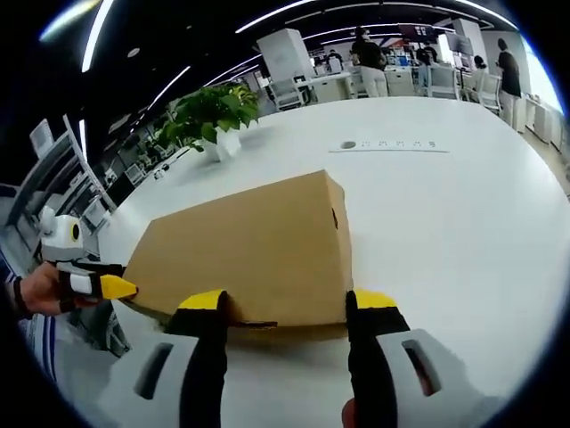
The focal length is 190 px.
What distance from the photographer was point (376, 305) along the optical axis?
0.262 ft

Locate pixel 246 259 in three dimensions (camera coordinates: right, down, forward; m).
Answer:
(-0.029, 0.036, 0.131)

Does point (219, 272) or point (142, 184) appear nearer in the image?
point (219, 272)

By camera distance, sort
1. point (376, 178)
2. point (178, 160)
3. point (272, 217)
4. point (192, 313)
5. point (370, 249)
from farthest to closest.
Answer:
point (178, 160), point (376, 178), point (370, 249), point (272, 217), point (192, 313)

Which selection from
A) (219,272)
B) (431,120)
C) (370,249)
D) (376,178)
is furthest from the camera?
(431,120)

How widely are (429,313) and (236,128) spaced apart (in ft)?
2.27

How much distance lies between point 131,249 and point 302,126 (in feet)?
2.43

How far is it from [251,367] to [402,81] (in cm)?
306.1

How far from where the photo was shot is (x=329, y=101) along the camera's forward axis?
8.515 ft

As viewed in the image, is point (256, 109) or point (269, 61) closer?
point (256, 109)

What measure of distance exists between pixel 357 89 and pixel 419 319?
3022 millimetres

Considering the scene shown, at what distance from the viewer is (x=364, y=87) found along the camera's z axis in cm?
208.6

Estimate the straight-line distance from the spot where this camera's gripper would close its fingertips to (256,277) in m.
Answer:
0.03

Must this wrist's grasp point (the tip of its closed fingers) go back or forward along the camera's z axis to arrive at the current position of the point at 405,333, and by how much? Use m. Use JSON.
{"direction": "back", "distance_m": 0.074}

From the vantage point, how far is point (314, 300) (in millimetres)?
94

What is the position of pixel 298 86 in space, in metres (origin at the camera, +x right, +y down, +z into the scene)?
(0.226, -2.176, 2.753)

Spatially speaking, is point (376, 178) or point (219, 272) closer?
point (219, 272)

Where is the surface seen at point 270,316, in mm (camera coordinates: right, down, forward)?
(-9, 60, 95)

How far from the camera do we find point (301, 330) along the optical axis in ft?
0.29

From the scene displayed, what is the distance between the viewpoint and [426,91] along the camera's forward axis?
153.7 centimetres

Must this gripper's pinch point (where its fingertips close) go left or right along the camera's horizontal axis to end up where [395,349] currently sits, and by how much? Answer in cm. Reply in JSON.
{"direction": "right", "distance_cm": 2.9}

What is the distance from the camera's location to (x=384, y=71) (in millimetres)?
1795

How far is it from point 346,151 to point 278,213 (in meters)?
0.32

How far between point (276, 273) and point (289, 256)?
0.047 feet

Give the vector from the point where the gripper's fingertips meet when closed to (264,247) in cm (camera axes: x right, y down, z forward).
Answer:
(-2.6, -2.9, 0.7)

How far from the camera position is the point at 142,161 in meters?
4.34

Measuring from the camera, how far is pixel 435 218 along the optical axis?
7.74 inches
